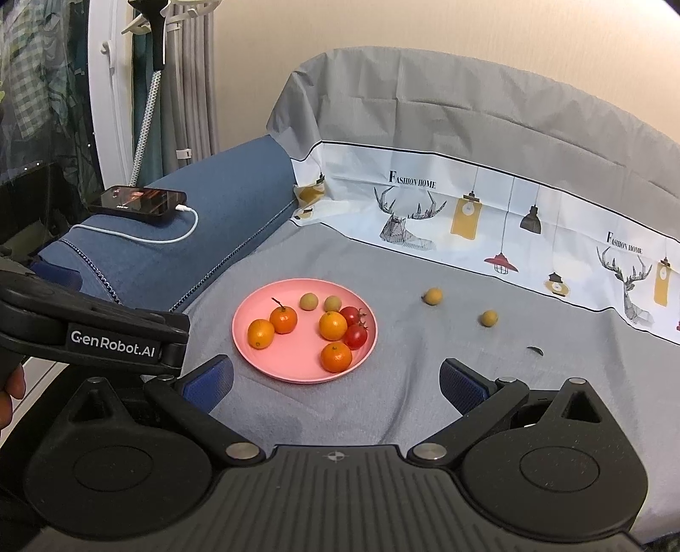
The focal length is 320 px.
Prompt: If this photo were cut into a left photo and a right photo, which one, right or left, would the phone mostly fit into?
Response: left

Prompt: In a mirror-image copy of the picture, is the red cherry tomato seen at [352, 315] farther right than the phone?
Response: no

